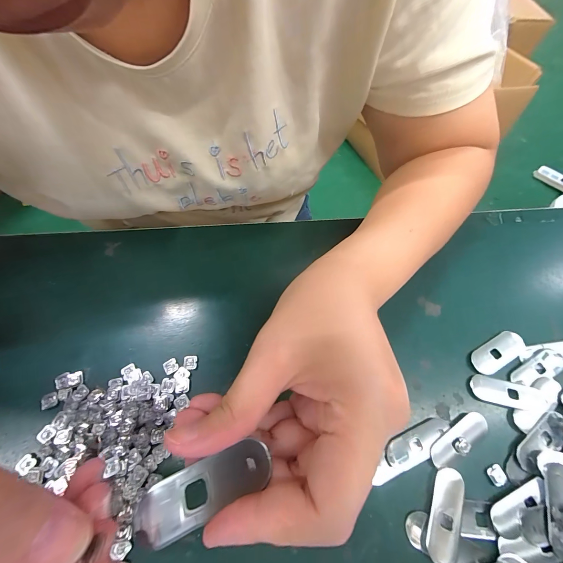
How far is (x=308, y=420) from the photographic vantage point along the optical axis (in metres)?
0.115

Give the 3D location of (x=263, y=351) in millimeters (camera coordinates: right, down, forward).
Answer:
(-8, 30, 114)

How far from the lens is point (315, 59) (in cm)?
17.3

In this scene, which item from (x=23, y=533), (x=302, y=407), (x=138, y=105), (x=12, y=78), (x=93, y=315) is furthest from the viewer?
(x=93, y=315)

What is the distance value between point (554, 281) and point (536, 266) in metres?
0.019

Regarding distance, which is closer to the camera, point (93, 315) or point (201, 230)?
point (93, 315)

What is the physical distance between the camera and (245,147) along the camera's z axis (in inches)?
8.06

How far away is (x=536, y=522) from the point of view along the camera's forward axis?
16.7 cm

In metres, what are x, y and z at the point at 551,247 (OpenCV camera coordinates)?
(0.274, -0.035, 0.272)

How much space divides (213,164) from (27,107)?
113 millimetres

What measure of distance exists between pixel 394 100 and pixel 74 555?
285 mm

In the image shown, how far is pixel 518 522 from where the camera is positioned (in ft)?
0.550

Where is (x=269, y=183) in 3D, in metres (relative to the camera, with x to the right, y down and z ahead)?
(-0.011, -0.088, 0.242)

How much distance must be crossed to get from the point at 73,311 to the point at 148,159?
0.160 meters

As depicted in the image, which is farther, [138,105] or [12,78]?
[138,105]

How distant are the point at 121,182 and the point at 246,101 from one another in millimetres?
115

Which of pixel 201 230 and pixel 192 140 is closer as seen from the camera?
pixel 192 140

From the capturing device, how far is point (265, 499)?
8.7 centimetres

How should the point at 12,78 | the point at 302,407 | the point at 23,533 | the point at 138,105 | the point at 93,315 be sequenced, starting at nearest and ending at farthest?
the point at 23,533 < the point at 302,407 < the point at 12,78 < the point at 138,105 < the point at 93,315

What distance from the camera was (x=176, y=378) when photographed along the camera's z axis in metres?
0.201

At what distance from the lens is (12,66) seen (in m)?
0.142

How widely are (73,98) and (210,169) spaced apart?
93 mm

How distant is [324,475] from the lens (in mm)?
83
